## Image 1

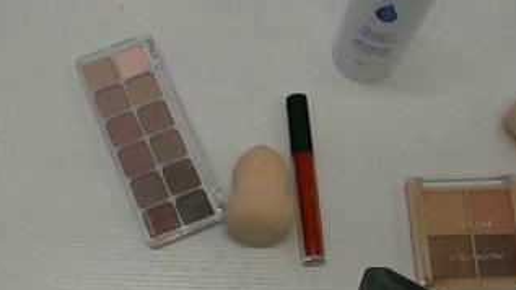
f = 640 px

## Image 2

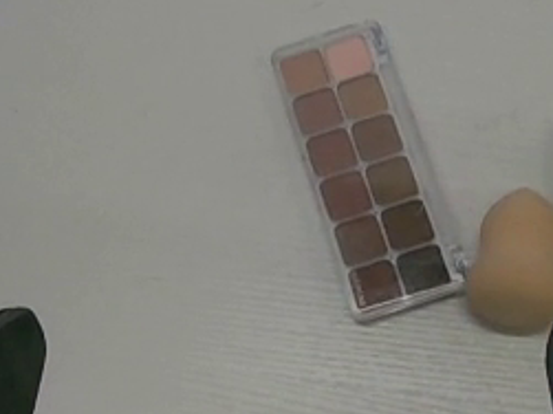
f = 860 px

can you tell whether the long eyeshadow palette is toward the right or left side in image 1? Left.
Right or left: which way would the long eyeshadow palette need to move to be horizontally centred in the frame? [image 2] Left.
